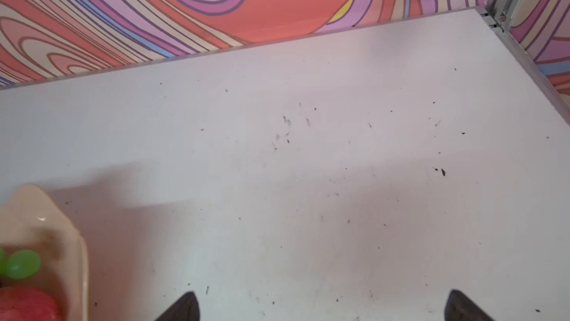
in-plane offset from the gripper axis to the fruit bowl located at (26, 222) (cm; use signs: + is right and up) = -26.2, -6.8
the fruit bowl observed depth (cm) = 23.5
